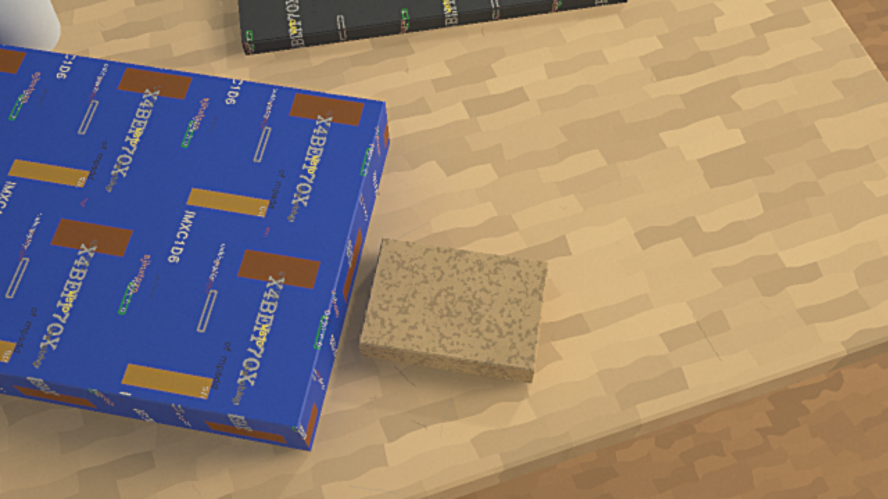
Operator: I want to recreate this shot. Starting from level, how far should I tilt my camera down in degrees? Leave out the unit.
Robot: 63
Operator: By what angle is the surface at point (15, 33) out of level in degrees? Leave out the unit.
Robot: 85
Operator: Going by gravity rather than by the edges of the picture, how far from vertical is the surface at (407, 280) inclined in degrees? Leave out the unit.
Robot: 90
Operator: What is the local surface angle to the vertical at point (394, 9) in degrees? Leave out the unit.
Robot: 90
